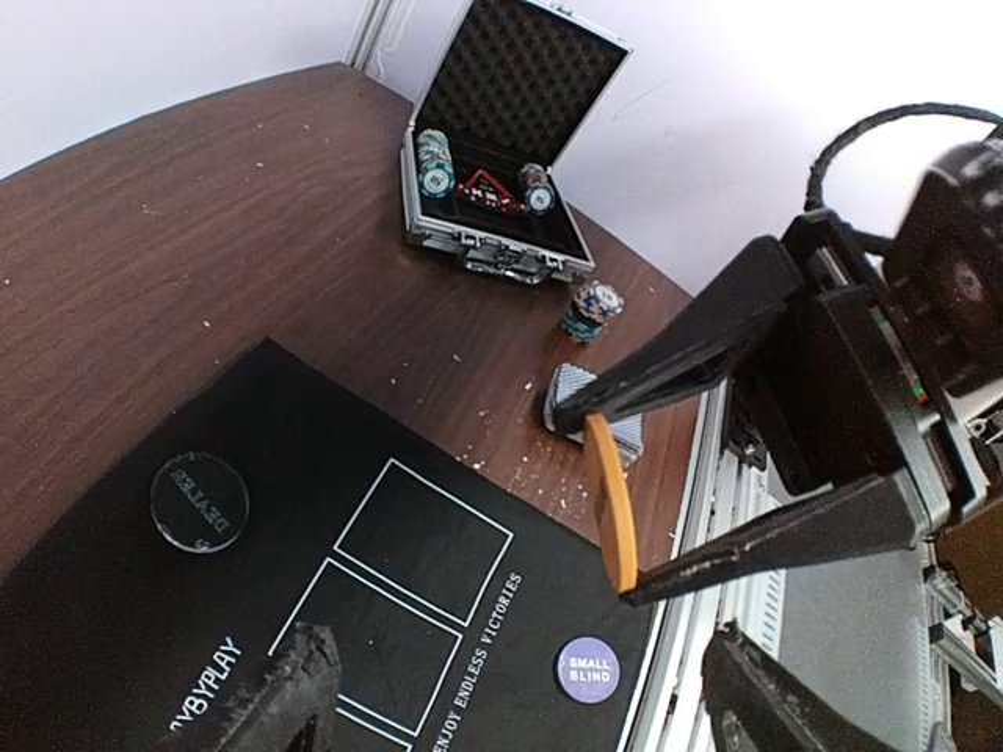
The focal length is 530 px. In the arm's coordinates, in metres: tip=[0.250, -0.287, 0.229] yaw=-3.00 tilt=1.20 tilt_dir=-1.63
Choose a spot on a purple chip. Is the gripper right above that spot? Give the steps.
Purple chip: pixel (586, 661)
Spot straight below the gripper: (348, 719)
Error right in the image ≈ 0.154 m
Error up in the image ≈ 0.053 m
Image right, in the arm's axes = (cos(yaw), sin(yaw)) = (cos(-3.00), sin(-3.00)) = (-0.990, -0.141)
Image up, in the arm's axes = (-sin(yaw), cos(yaw)) = (0.141, -0.990)
Move = error right × image right + error up × image up = 0.154 × (-0.990, -0.141) + 0.053 × (0.141, -0.990) = (-0.145, -0.074) m
Goal = tip + move = (0.250, -0.287) + (-0.145, -0.074) = (0.105, -0.361) m
Distance to move = √((-0.145)² + (-0.074)²) = 0.163 m
Lined up (within 0.02 m)? 0.163 ≥ 0.02, so no
